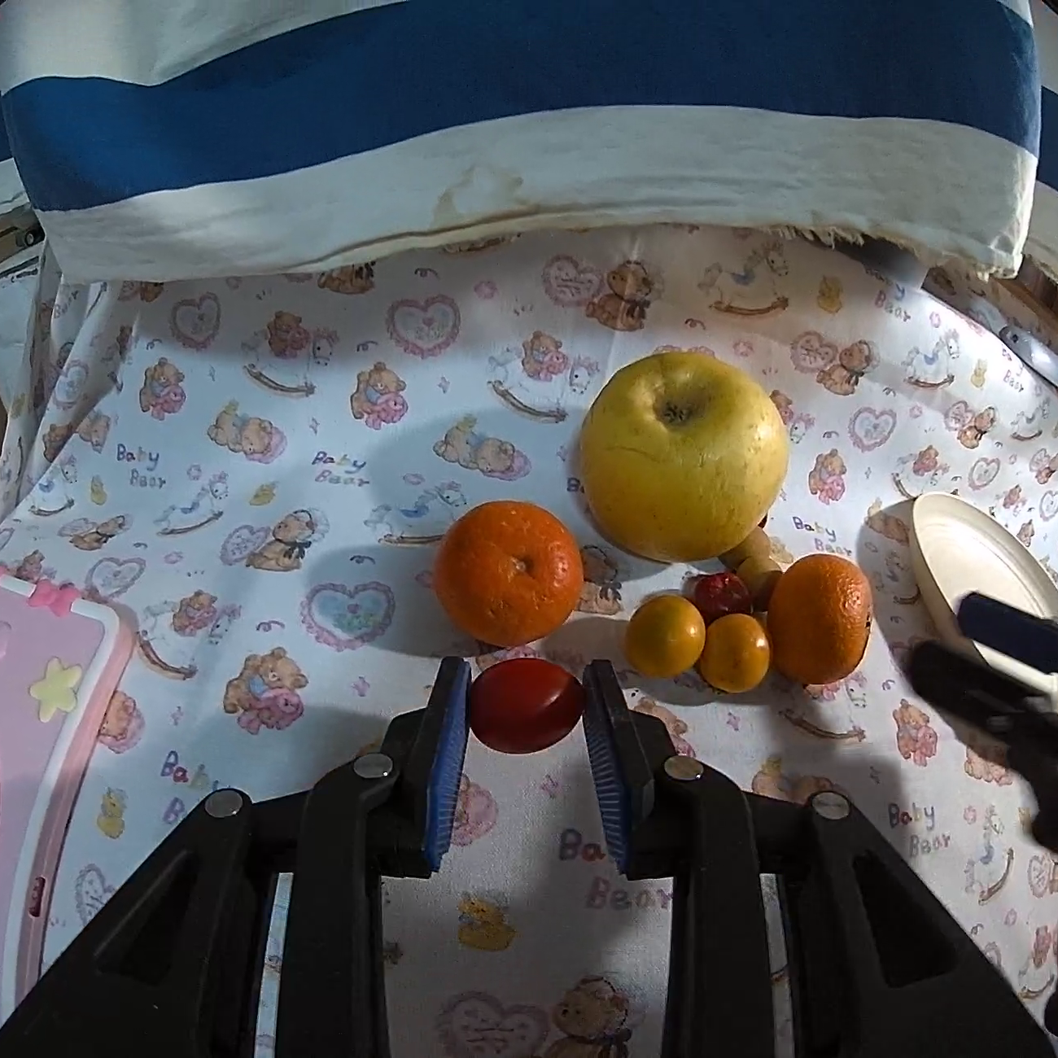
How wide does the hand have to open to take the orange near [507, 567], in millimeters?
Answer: I'd say 48 mm.
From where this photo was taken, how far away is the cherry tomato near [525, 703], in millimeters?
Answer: Its depth is about 101 mm.
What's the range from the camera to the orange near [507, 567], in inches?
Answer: 6.1 in from the camera.
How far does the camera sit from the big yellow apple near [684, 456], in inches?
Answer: That's 6.4 in.
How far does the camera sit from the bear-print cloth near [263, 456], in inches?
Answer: Depth: 9.5 in.
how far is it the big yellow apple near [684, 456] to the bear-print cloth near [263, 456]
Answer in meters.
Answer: Around 0.210 m.
